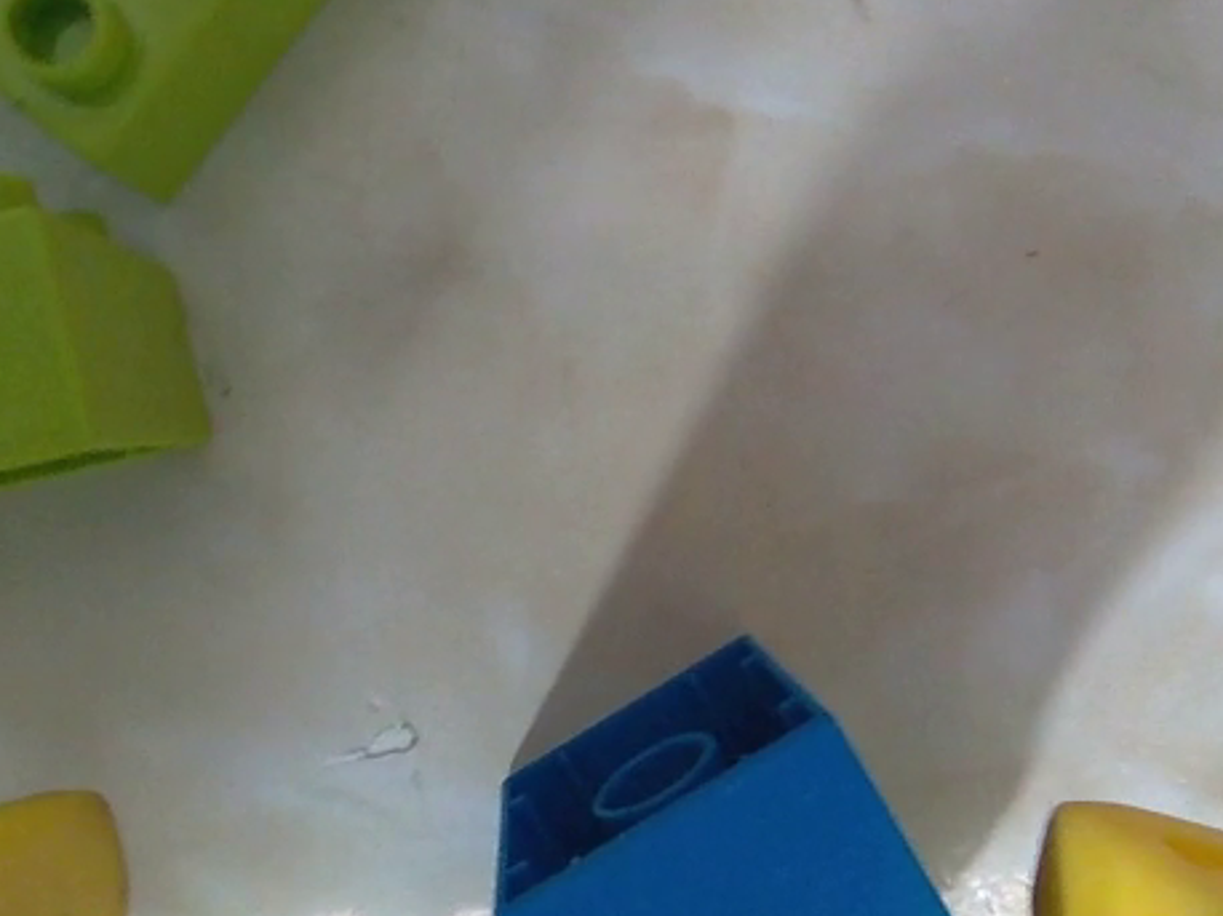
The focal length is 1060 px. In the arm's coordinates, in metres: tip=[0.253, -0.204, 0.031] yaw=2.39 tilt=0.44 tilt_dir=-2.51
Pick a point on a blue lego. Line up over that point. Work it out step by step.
Blue lego: at (762, 890)
Spot straight below the gripper: (578, 851)
Offset right in the picture ≈ 0.013 m
Offset up in the picture ≈ 0.000 m
Picture right, in the arm's axes = (cos(yaw), sin(yaw)) = (cos(2.39), sin(2.39)) = (-0.731, 0.683)
Picture up, in the arm's axes = (-sin(yaw), cos(yaw)) = (-0.683, -0.731)
Move = offset right * picture right + offset up * picture up = 0.013 * (-0.731, 0.683) + 0.000 * (-0.683, -0.731) = (-0.010, 0.009) m
New position = tip + move = (0.253, -0.204) + (-0.010, 0.009) = (0.243, -0.195) m
Length of the move = sqrt((-0.010)^2 + 0.009^2) = 0.013 m
Lined up before the move (within 0.02 m)? 0.013 < 0.02, so yes
